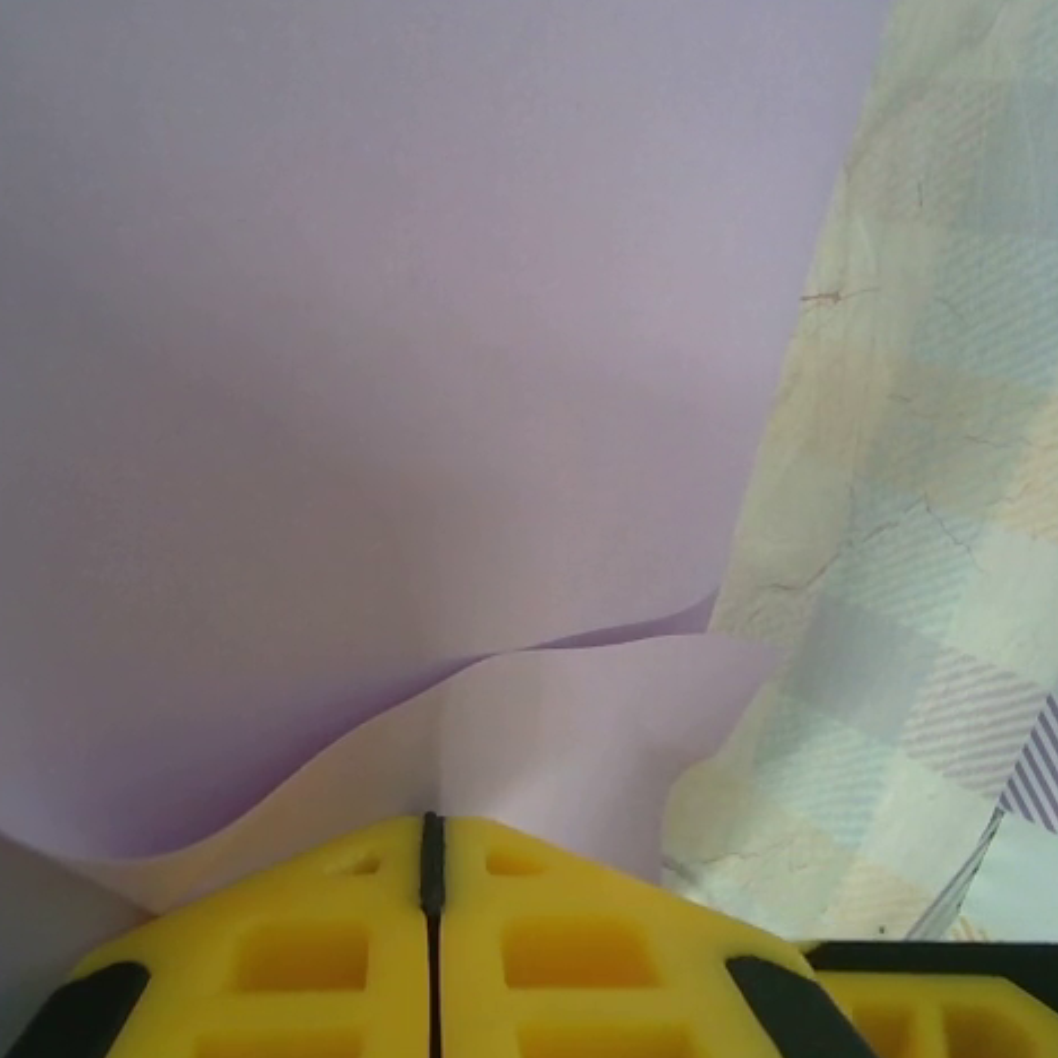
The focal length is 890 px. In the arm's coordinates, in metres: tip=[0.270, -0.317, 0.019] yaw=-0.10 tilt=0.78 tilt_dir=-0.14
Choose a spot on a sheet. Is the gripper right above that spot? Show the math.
Sheet: at (326, 392)
Where the gripper would land: (413, 851)
Offset right in the image ~ -0.008 m
Offset up in the image ~ 0.053 m
Image right, in the arm's axes = (cos(yaw), sin(yaw)) = (cos(-0.10), sin(-0.10)) = (0.995, -0.100)
Image up, in the arm's axes = (-sin(yaw), cos(yaw)) = (0.100, 0.995)
Move = offset right * image right + offset up * image up = -0.008 * (0.995, -0.100) + 0.053 * (0.100, 0.995) = (-0.003, 0.054) m
New position = tip + move = (0.270, -0.317) + (-0.003, 0.054) = (0.267, -0.263) m
Distance to move = sqrt((-0.003)**2 + 0.054**2) = 0.054 m
Lined up (within 0.02 m)? 0.054 >= 0.02, so no
